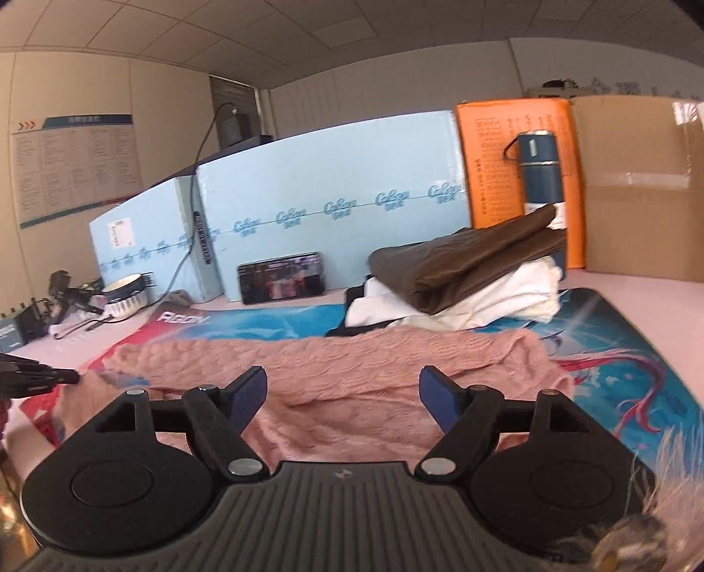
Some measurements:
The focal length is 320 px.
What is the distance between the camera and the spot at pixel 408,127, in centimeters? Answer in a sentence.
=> The camera is separated from the spot at pixel 408,127 by 48.1 cm.
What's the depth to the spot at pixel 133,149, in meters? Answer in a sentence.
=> The distance from the camera to the spot at pixel 133,149 is 2.207 m.
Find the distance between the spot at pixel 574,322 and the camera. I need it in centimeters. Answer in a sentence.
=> The spot at pixel 574,322 is at a depth of 29.5 cm.
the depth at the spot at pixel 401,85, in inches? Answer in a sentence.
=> The spot at pixel 401,85 sits 138.1 in from the camera.
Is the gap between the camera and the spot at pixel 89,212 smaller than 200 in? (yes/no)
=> Yes
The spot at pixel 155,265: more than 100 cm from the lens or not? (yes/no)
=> No
